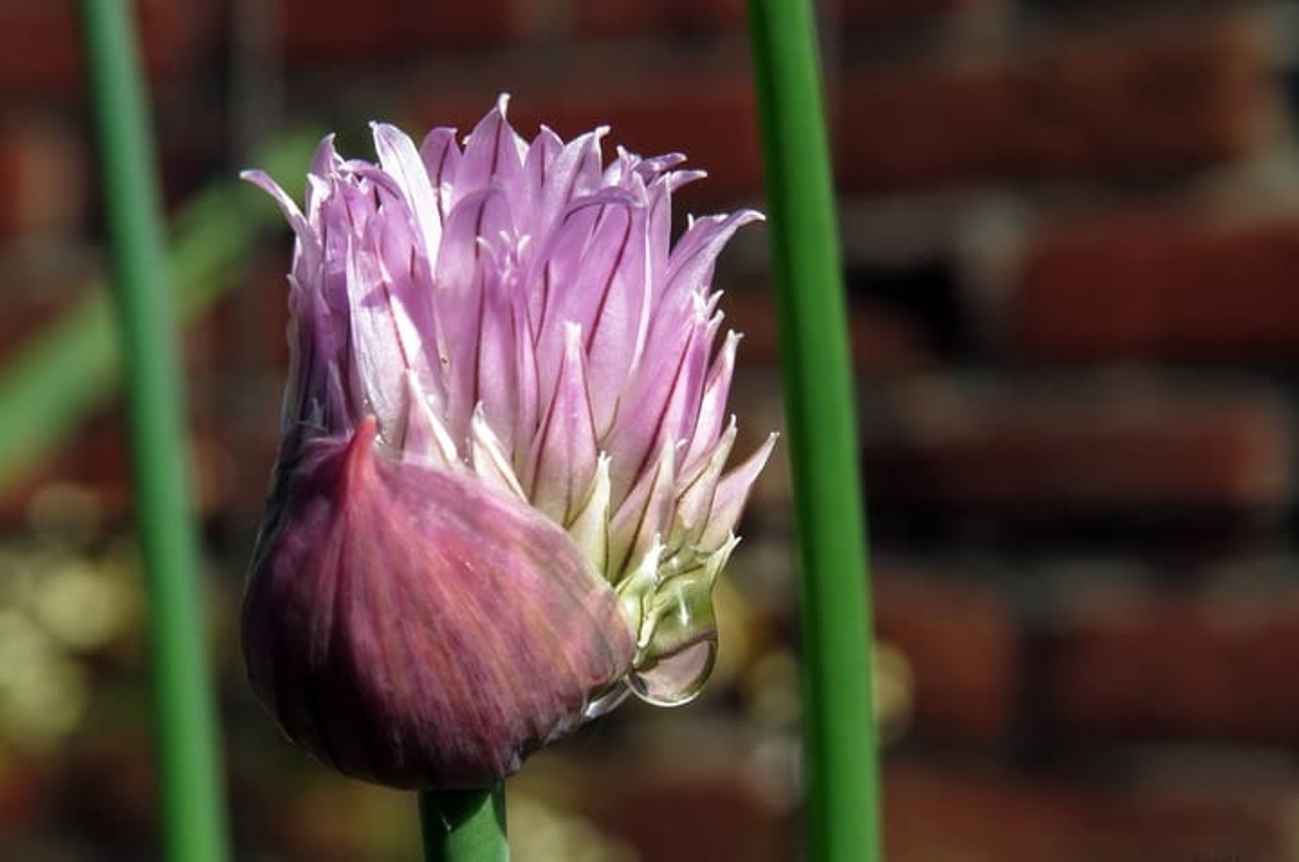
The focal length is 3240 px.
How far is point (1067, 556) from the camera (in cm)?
143.1
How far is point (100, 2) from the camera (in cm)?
78.2
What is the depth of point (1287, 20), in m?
1.366
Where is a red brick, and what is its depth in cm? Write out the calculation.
Position in the image: (1059, 109)
Opposite edges: (839, 134), (1272, 87)
Size in the image = sqrt((1272 - 839)^2 + (134 - 87)^2) = 436 px
Real size: about 19.0 cm
Distance from the camera = focal length * real size / size in the image = 3240 * 19.0 / 436 = 141.2 cm
